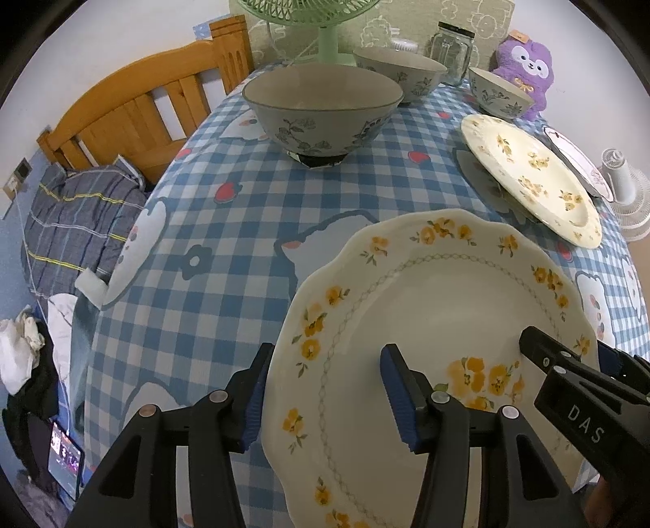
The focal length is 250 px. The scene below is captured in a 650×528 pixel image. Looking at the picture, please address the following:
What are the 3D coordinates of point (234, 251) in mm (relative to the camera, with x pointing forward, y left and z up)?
(165, 65, 22)

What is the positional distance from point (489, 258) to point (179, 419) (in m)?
0.184

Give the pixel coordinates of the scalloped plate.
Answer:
(430, 325)

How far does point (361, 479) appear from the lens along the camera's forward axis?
96mm

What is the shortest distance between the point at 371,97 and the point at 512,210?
0.168m

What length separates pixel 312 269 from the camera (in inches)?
6.23

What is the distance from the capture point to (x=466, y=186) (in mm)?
194

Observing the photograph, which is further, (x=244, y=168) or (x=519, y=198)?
(x=244, y=168)

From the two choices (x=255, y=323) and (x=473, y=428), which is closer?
(x=473, y=428)

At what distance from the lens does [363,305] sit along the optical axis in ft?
0.424

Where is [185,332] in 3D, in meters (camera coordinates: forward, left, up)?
(0.140, 0.091, -0.031)

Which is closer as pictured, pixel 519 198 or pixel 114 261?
pixel 519 198

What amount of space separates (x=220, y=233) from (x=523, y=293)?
8.68 inches

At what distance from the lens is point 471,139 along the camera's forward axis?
178 millimetres

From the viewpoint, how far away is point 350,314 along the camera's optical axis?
4.95 inches

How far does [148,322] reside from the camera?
0.141 meters

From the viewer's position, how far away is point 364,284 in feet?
0.422

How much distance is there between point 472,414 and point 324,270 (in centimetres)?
8.9
